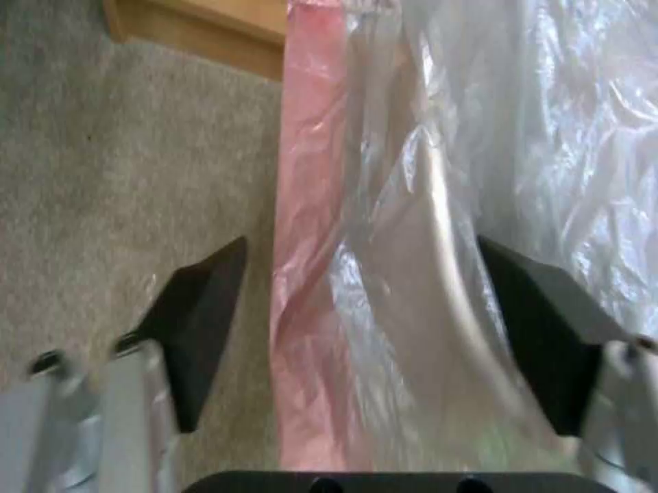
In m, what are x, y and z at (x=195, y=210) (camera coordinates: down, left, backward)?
(-0.031, 0.150, -0.373)

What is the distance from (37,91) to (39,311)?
7.44 inches

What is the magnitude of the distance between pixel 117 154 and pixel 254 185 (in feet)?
0.492

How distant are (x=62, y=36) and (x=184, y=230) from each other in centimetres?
23.2

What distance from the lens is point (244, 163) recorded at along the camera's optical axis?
40.6 cm

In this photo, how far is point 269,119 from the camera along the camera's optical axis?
0.432 meters

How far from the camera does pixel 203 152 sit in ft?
1.296

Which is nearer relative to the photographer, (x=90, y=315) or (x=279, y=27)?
(x=90, y=315)

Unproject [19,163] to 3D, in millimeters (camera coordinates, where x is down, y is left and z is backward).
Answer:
(-64, 317, -339)

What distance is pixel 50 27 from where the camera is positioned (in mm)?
389

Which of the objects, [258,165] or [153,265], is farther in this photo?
[258,165]

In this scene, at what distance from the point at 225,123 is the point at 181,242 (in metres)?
0.126

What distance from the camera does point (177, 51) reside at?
0.424m

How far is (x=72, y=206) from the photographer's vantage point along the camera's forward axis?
1.118ft

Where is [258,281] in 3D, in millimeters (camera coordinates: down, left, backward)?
(28, 79, -371)

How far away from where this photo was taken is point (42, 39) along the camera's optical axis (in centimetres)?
38.2

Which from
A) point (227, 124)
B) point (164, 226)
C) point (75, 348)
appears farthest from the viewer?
point (227, 124)

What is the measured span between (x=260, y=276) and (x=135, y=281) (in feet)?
0.409

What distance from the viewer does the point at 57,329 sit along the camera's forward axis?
0.307 metres

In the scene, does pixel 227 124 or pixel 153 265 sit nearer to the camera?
pixel 153 265

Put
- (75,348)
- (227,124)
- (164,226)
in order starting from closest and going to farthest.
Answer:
(75,348)
(164,226)
(227,124)

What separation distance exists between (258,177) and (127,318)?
7.09 inches

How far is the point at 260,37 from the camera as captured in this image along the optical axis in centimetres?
40.0
